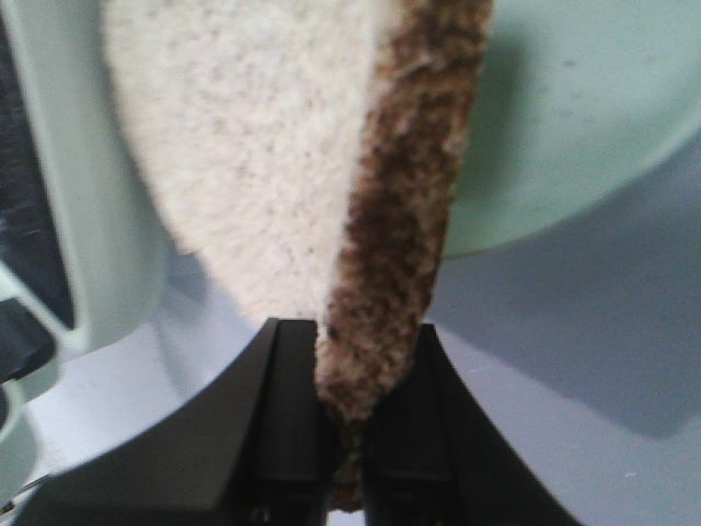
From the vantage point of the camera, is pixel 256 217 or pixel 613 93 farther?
pixel 256 217

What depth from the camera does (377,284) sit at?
0.08 m

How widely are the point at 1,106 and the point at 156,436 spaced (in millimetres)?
142

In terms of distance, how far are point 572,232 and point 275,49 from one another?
75 millimetres

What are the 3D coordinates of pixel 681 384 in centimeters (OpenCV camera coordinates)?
(6.8, 3.0, 11.1)

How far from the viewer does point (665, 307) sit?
10.8 cm

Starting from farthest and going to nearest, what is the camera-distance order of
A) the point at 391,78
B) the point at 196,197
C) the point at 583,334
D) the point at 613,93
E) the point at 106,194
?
the point at 106,194 → the point at 196,197 → the point at 583,334 → the point at 613,93 → the point at 391,78

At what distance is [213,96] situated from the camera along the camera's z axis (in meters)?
0.14

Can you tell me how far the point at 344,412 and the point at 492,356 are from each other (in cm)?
6.8

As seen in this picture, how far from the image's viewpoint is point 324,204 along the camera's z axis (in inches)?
4.62

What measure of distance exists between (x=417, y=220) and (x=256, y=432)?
39 millimetres

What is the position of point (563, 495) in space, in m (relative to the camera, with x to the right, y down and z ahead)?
(0.054, 0.066, 0.139)

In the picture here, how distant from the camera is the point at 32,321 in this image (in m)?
0.23

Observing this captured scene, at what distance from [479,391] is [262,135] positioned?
0.09 meters

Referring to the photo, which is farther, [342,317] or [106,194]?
[106,194]

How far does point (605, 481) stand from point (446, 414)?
7.1cm

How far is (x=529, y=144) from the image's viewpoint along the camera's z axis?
0.369 feet

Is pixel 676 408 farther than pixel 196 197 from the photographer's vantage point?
No

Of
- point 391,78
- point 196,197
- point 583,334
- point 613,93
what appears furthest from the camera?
point 196,197

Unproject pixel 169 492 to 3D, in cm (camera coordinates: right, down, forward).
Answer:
(-2.1, 2.9, 6.3)

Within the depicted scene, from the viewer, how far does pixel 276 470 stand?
7.5 cm

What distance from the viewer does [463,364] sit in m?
0.15

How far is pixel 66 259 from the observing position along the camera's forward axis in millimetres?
184
